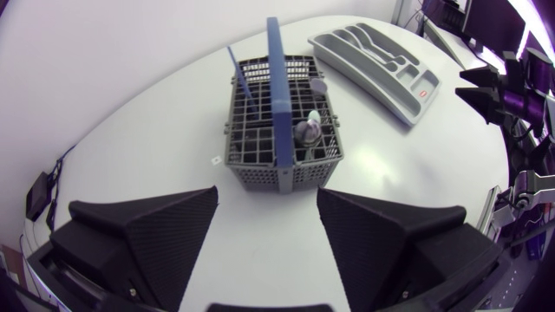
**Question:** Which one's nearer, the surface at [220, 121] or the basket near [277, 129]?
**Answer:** It looks like the basket near [277, 129] is nearer.

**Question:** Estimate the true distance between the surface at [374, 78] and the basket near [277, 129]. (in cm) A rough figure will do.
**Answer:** About 43 centimeters.

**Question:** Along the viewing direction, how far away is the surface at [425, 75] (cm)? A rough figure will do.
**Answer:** It's about 45 centimeters away.

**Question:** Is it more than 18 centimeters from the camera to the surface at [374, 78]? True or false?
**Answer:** True.

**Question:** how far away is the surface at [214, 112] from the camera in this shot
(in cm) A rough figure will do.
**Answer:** I'd say 44 centimeters.

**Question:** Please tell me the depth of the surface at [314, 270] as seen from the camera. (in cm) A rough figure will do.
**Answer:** Estimated at 26 centimeters.

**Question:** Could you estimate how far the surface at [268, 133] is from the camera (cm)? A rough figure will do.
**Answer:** It's about 26 centimeters away.

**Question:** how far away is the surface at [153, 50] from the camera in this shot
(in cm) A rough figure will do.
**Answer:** The camera is 47 centimeters from the surface at [153, 50].

